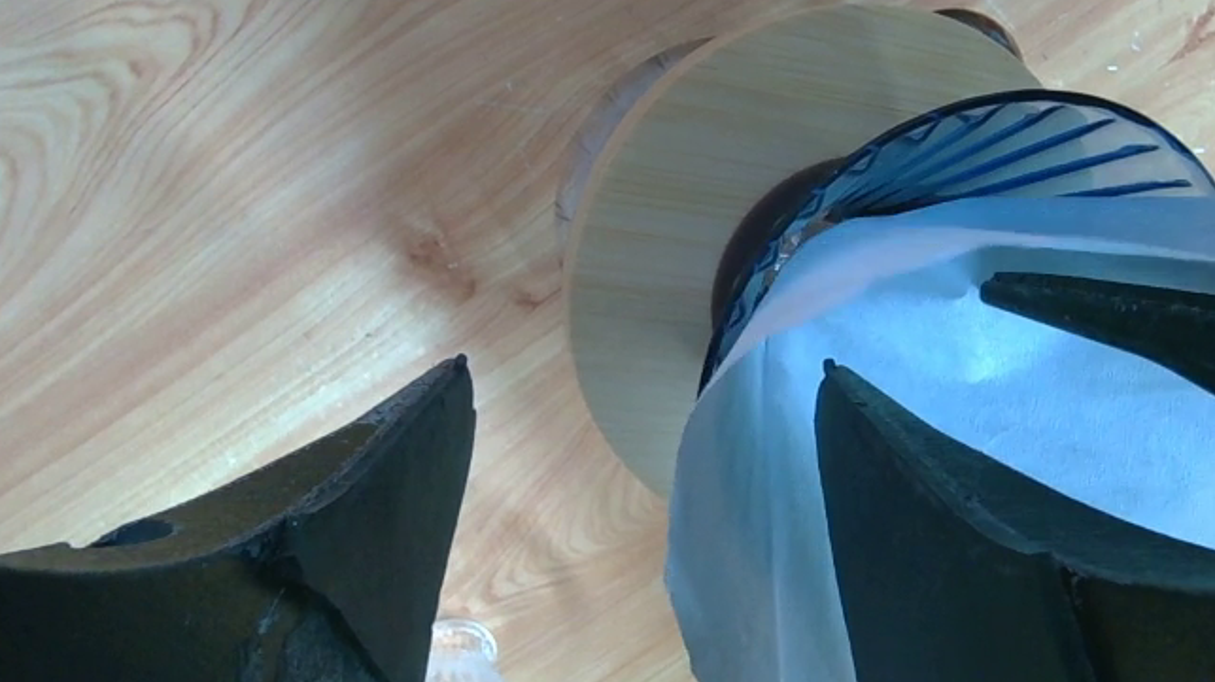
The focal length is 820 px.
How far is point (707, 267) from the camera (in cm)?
16.5
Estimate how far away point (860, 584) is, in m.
0.116
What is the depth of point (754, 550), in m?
0.125
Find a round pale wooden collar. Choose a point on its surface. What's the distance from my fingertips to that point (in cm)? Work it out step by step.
Where the fingertips would meet: pixel (643, 377), depth: about 14.9 cm
Round pale wooden collar: pixel (794, 85), depth: about 15.8 cm
Forward = object depth - fingertip depth = 15.8 - 14.9 = 0.9 cm
Right of the fingertips: about 2.9 cm
Down from the fingertips: about -5.5 cm
Straight-line distance = sqrt(forward^2 + right^2 + down^2) = sqrt(0.9^2 + 2.9^2 + (-5.5)^2) = 6.3 cm
